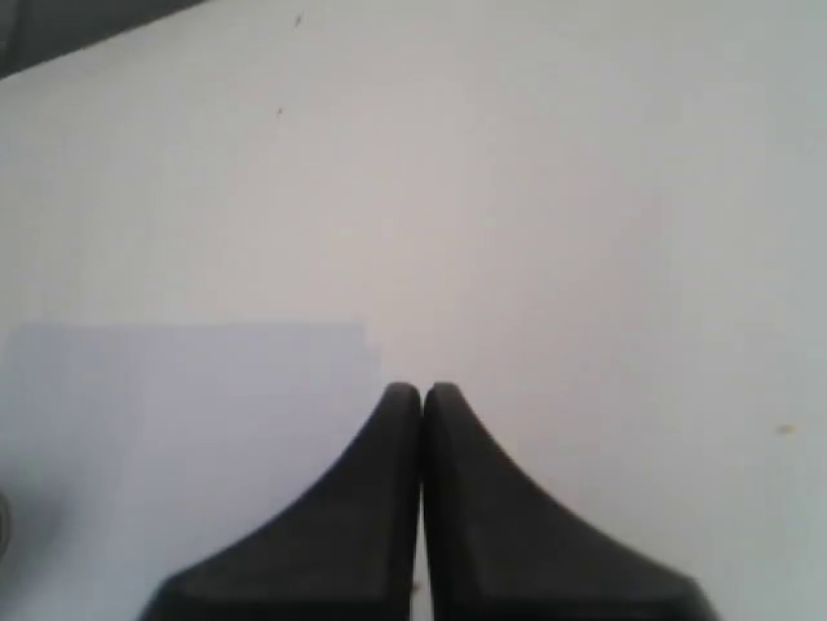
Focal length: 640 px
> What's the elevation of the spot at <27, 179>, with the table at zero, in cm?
0.0 centimeters
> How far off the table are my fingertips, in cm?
12.5 centimeters
